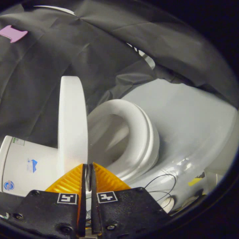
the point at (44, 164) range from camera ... 14.1 inches
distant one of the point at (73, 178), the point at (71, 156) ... The point at (71, 156)
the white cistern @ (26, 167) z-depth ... 11.3 inches
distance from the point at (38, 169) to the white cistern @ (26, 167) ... 2.3 inches
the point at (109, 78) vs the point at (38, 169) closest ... The point at (38, 169)
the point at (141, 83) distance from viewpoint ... 34.3 inches
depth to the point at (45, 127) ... 34.8 inches
